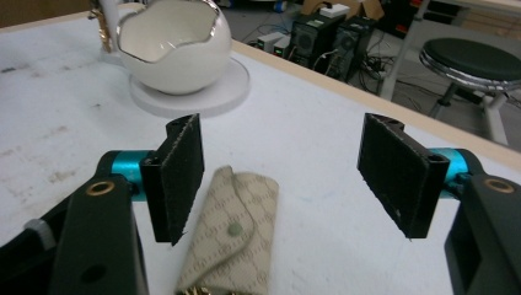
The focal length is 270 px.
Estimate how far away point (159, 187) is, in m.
0.08
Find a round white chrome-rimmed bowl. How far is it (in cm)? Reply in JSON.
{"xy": [175, 36], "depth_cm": 37.1}
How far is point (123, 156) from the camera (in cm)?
8.3
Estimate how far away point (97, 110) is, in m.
0.33
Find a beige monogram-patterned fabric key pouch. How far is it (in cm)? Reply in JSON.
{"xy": [229, 257], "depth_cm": 18.1}
